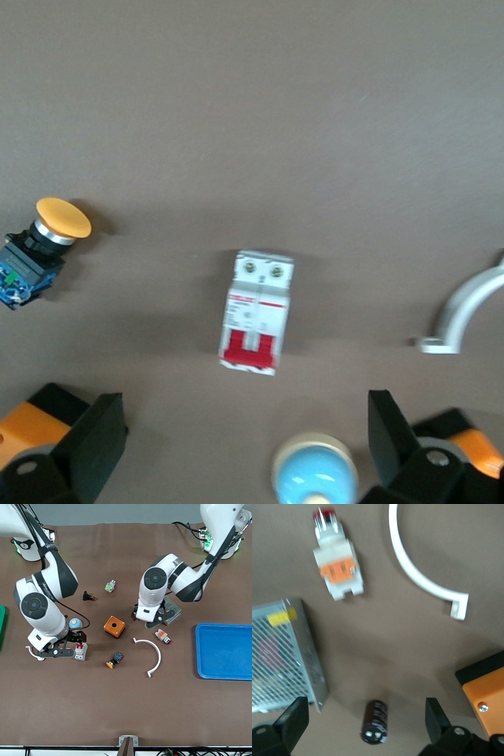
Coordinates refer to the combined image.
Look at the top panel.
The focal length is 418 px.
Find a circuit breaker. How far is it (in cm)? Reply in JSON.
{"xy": [258, 311], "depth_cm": 25.0}
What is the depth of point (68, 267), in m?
0.315
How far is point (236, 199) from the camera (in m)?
0.304
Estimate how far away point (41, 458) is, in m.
0.108
